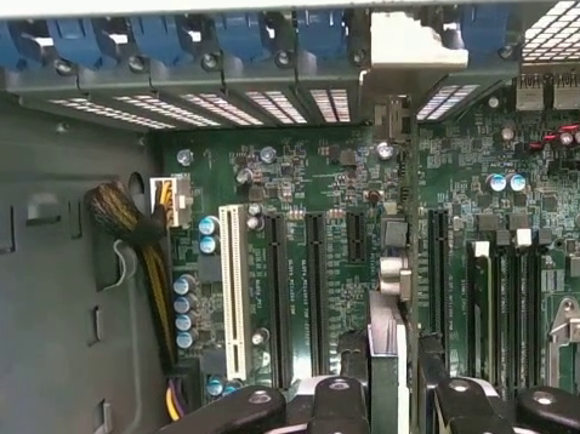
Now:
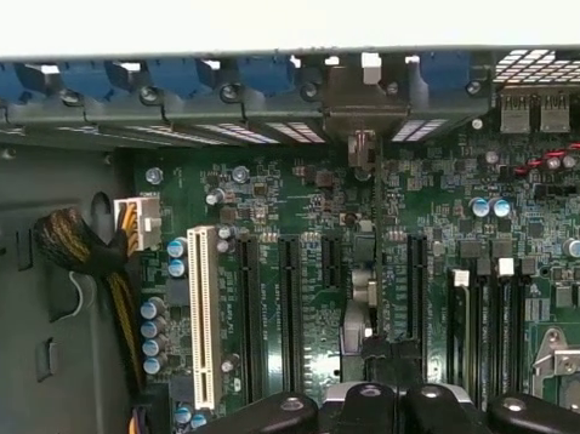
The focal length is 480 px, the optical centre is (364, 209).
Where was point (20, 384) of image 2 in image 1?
[73, 346]
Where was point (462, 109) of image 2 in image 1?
[496, 71]
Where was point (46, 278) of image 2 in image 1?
[93, 248]
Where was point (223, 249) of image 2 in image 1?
[253, 225]
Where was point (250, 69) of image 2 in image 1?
[308, 32]
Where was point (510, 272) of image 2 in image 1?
[527, 242]
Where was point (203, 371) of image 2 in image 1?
[235, 343]
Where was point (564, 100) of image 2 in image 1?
[576, 78]
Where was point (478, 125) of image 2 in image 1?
[494, 103]
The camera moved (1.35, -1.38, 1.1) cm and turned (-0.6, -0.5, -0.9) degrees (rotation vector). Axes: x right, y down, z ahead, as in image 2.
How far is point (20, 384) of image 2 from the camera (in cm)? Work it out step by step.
Match in image 1: (73, 346)
Lens distortion: small
Corrected for the turn = (73, 346) rotated by (0.6, 0.5, 0.9) degrees = (77, 335)
Disparity in x = 77 - 20 = 57 px
Pixels from centre = 77 - 364 = -287 px
Depth = (focal length × move right - pixels from centre × move ahead) / disparity = (480 × 1.35 - (-287) × 1.1) / 57 = (648 - (-315.7)) / 57 = 963.7 / 57 = 16.9 cm
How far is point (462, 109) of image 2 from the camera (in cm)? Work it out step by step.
Match in image 1: (496, 71)
Lens distortion: small
Corrected for the turn = (496, 71) rotated by (0.6, 0.5, 0.9) degrees = (503, 67)
Disparity in y = 67 - 109 = -42 px
Pixels from centre = 67 - 209 = -142 px
Depth = (focal length × move down - pixels from centre × move ahead) / disparity = (480 × (-1.38) - (-142) × 1.1) / (-42) = (-662.4 - (-156.2)) / (-42) = -506.2 / (-42) = 12.1 cm
